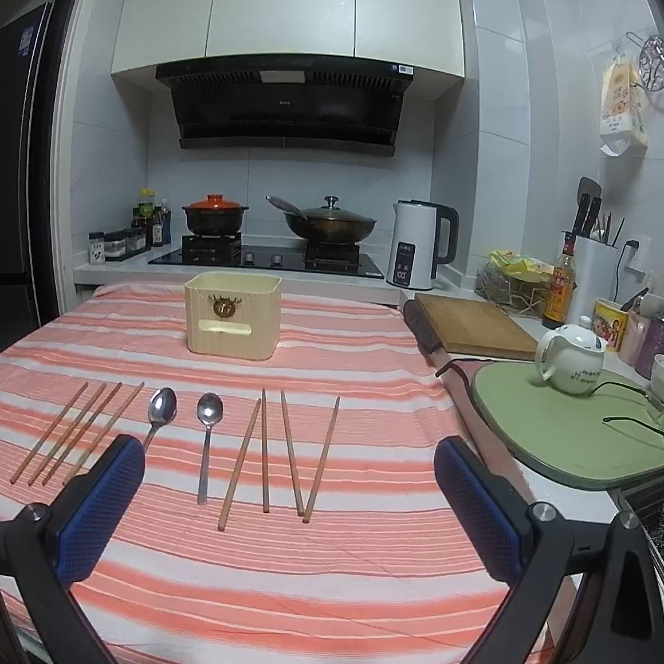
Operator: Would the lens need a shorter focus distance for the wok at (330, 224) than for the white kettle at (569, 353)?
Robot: no
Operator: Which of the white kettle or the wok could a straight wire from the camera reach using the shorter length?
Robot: the white kettle
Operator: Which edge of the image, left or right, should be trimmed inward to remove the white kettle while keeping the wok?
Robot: right
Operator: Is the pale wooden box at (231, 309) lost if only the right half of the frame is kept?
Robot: yes
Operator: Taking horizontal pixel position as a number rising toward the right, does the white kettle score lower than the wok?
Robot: no
